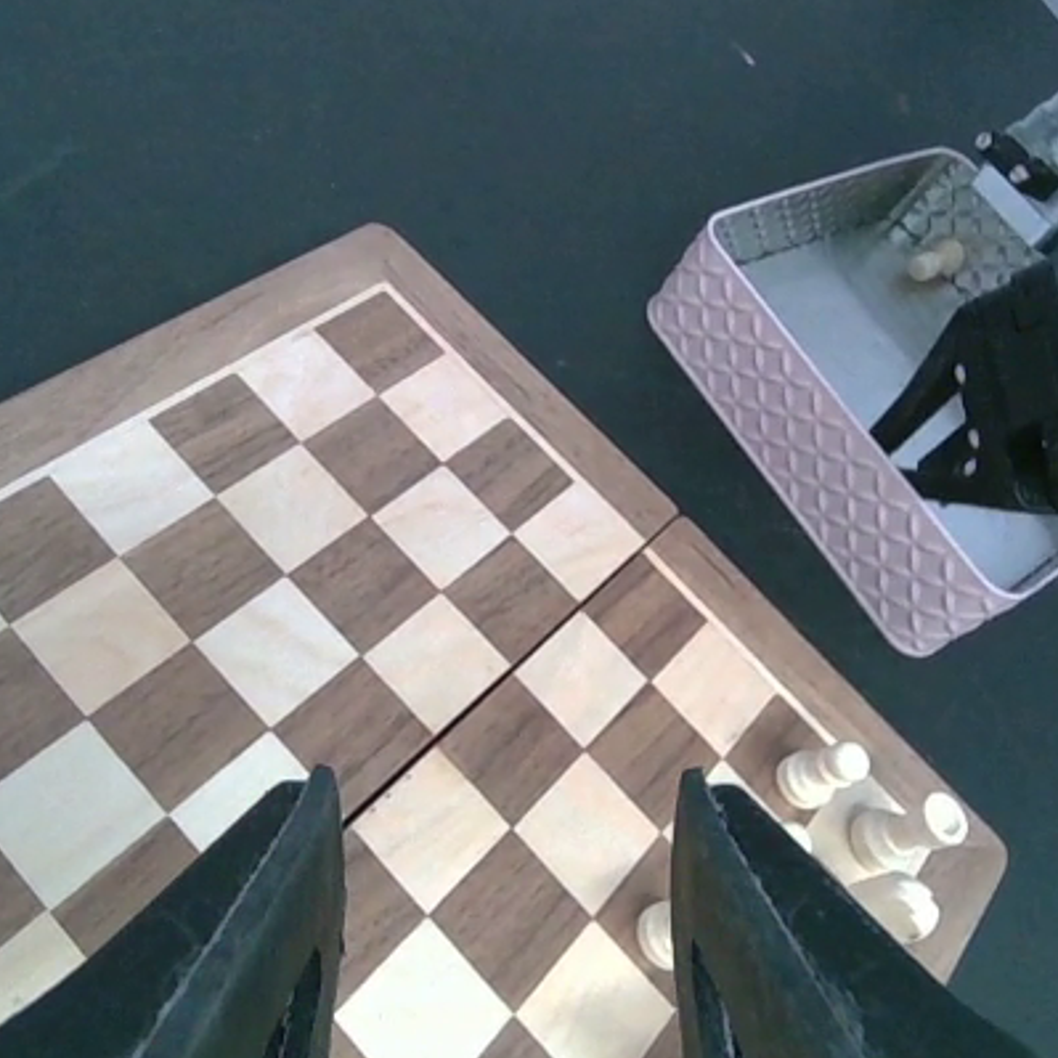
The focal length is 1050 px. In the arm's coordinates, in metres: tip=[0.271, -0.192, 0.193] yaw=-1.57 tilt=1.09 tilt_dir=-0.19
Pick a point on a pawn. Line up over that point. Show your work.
Pawn: at (810, 775)
Spot straight below the gripper: (237, 1046)
Offset right in the picture ≈ 0.140 m
Offset up in the picture ≈ 0.070 m
Picture right, in the arm's axes = (cos(yaw), sin(yaw)) = (cos(-1.57), sin(-1.57)) = (0.001, -1.000)
Picture up, in the arm's axes = (-sin(yaw), cos(yaw)) = (1.000, 0.001)
Move = offset right × picture right + offset up × picture up = 0.140 × (0.001, -1.000) + 0.070 × (1.000, 0.001) = (0.070, -0.140) m
Target = tip + move = (0.271, -0.192) + (0.070, -0.140) = (0.341, -0.332) m
Length of the move = √(0.070² + (-0.140)²) = 0.157 m
Lined up before moving (within 0.02 m)? 0.157 ≥ 0.02, so no
